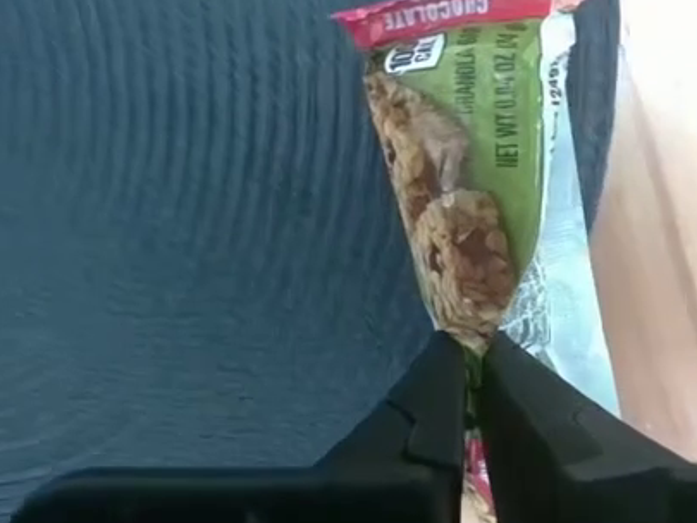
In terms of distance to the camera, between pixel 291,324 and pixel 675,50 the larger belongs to pixel 291,324.
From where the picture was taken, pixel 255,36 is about 13.1 cm away.
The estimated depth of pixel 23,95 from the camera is 14.9 cm.
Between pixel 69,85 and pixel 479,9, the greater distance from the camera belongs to pixel 69,85.
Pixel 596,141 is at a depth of 11.7 cm.
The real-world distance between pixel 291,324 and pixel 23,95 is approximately 8.9 cm.
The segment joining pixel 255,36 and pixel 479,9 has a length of 5.9 cm.
